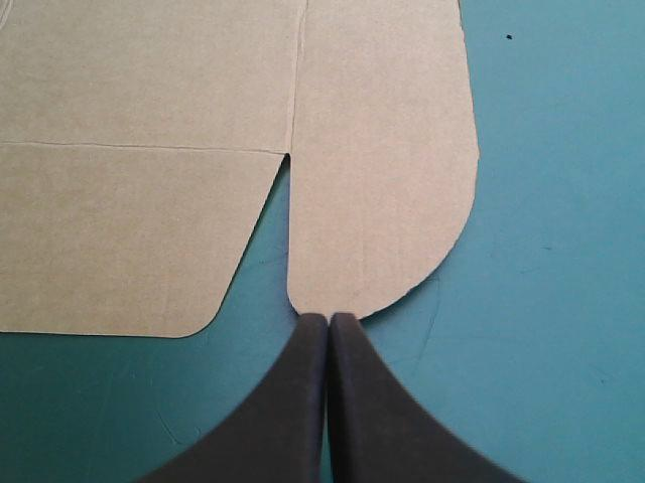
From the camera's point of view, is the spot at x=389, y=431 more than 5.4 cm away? Yes.
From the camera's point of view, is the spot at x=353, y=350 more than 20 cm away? No.
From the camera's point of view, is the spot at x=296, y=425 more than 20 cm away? No.
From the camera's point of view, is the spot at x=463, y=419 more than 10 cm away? Yes.
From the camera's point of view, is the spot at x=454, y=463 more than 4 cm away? Yes.
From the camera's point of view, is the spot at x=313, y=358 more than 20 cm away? No.
